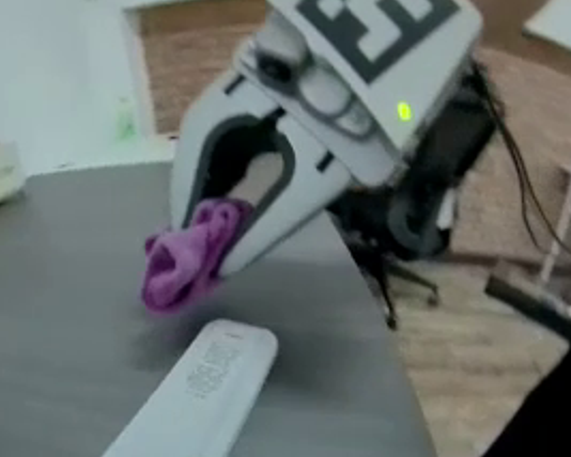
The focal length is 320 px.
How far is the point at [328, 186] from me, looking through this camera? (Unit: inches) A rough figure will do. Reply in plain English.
Looking through the camera, the point at [328, 186] is about 7 inches away.

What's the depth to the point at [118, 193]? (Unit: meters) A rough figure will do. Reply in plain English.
Looking through the camera, the point at [118, 193] is about 0.57 meters away.

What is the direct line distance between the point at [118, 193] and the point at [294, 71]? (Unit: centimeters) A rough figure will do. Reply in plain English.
The estimated distance from the point at [294, 71] to the point at [118, 193] is 52 centimeters.

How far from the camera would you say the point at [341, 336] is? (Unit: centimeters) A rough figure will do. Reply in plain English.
The point at [341, 336] has a depth from the camera of 24 centimeters.

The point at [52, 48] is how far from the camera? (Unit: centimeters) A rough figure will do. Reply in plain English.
The depth of the point at [52, 48] is 96 centimeters.

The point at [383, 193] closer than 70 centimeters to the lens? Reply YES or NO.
NO

